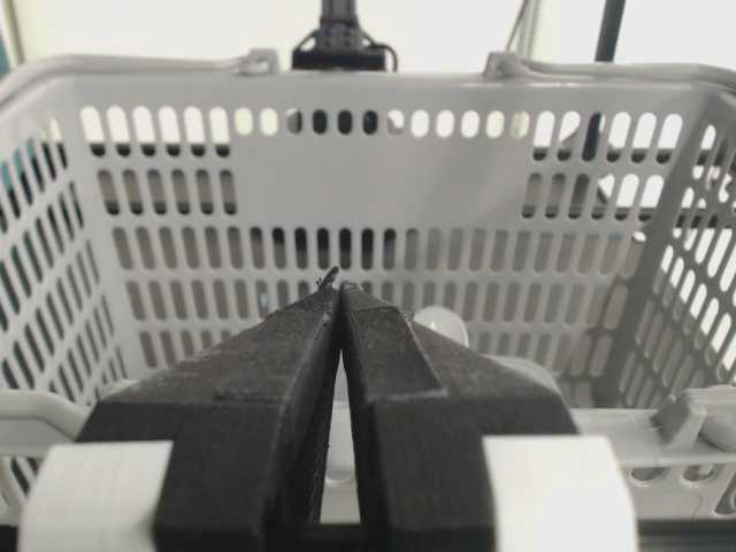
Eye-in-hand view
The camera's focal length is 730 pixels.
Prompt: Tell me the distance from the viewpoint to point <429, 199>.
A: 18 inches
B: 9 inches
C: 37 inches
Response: A: 18 inches

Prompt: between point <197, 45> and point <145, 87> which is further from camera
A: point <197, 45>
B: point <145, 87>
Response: A: point <197, 45>

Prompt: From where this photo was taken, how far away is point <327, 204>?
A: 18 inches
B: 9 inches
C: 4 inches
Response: A: 18 inches

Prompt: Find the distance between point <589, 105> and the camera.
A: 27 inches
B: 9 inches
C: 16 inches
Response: C: 16 inches

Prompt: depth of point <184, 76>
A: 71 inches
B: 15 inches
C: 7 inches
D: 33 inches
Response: B: 15 inches

